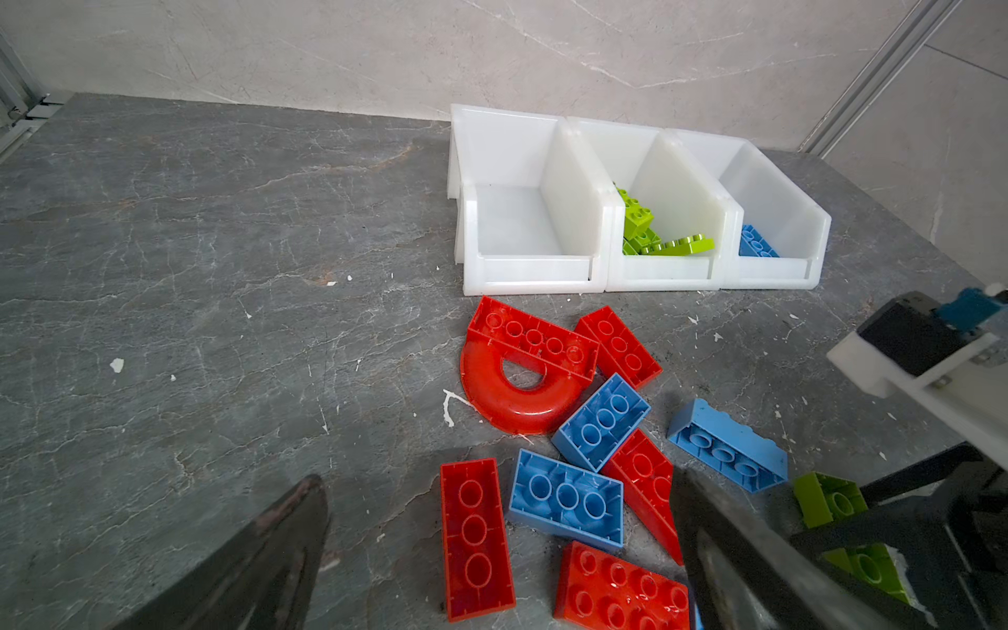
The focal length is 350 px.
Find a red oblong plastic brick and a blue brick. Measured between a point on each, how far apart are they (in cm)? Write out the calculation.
Red oblong plastic brick: at (474, 539), depth ≈ 18.3 cm
Blue brick: at (568, 502), depth ≈ 20.3 cm
Difference across the image ≈ 5.3 cm
Depth difference = 20.3 - 18.3 = 2.0 cm
Straight-line distance = sqrt(difference across the image^2 + depth difference^2) = sqrt(5.3^2 + 2.0^2) = 5.7 cm
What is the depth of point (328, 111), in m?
0.438
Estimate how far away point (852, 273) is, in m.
0.442
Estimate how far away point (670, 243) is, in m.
0.334
